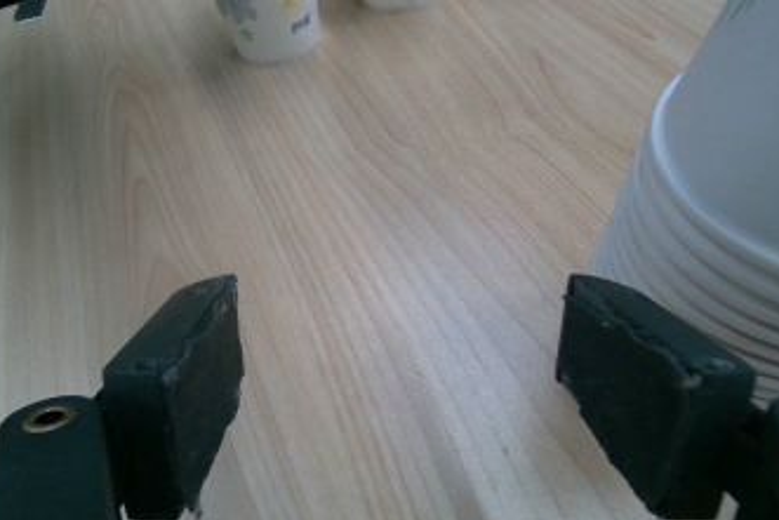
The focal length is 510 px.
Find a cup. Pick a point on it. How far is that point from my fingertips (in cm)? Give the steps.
Where the fingertips would meet: at (398, 321), depth ≈ 11.2 cm
Cup: at (271, 24), depth ≈ 29.4 cm
Forward = object depth − fingertip depth = 29.4 − 11.2 = 18.2 cm
Right of the fingertips ≈ -5.9 cm
Down from the fingertips ≈ -15.8 cm
Straight-line distance = √(forward² + right² + down²) = √(18.2² + (-5.9)² + (-15.8)²) = 24.8 cm
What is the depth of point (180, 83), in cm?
31.1
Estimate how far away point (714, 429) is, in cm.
6.7
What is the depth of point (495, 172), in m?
0.236
